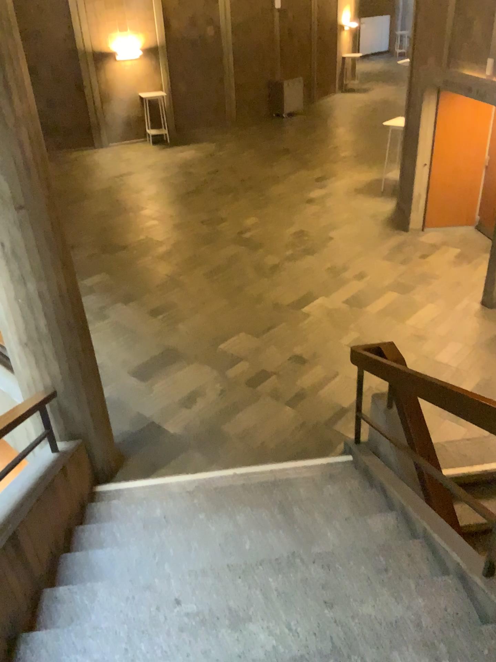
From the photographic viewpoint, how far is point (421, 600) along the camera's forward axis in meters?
2.36

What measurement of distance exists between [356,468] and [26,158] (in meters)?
2.95

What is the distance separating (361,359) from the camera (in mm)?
3621

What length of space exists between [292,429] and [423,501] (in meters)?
1.68

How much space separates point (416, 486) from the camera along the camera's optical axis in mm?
3385

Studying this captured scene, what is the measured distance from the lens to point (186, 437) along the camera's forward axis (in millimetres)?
4715

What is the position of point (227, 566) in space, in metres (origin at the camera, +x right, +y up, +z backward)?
(-0.10, -1.23, -2.80)

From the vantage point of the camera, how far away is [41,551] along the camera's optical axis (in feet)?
9.13

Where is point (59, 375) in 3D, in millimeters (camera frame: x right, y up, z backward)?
(-1233, -336, -3619)

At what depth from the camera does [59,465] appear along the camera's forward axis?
10.8 feet

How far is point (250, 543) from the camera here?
3.01 m

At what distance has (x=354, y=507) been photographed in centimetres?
335

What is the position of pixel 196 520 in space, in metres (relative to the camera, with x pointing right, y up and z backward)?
(-0.31, -1.22, -3.41)

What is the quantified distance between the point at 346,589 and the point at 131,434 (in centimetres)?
271

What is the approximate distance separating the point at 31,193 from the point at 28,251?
334 millimetres

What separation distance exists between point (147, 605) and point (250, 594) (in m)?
0.47

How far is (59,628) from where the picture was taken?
239 centimetres

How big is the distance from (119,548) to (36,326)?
1428 millimetres
